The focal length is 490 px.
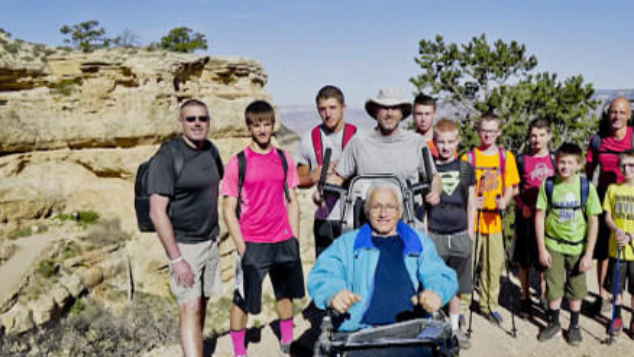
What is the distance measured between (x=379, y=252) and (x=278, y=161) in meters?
1.92

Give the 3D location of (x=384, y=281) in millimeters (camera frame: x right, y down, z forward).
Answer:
(461, 688, 3242)

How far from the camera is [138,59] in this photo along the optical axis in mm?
18970

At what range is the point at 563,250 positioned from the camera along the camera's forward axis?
5.21m

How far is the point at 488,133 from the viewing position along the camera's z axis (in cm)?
544

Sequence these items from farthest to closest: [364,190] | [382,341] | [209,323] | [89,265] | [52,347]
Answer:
1. [89,265]
2. [209,323]
3. [52,347]
4. [364,190]
5. [382,341]

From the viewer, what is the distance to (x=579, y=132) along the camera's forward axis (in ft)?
41.1

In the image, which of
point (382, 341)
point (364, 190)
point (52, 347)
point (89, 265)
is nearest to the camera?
point (382, 341)

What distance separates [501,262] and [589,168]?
5.35ft

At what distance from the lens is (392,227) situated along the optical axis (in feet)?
10.7

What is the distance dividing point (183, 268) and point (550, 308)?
418 cm

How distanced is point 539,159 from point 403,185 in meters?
2.58

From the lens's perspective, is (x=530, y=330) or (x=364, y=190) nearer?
(x=364, y=190)

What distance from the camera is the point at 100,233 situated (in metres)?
18.3

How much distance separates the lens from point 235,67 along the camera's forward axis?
20.8 metres

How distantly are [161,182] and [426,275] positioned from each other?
233 cm

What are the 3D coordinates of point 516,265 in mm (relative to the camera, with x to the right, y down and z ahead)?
(2715, 1176, 6290)

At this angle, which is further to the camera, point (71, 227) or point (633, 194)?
point (71, 227)

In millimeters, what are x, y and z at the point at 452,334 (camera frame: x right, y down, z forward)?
(774, 890, 2673)

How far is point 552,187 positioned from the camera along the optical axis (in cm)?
519

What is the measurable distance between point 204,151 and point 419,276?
229 cm

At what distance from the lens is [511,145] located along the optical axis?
1327cm

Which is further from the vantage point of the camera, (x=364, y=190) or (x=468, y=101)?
(x=468, y=101)
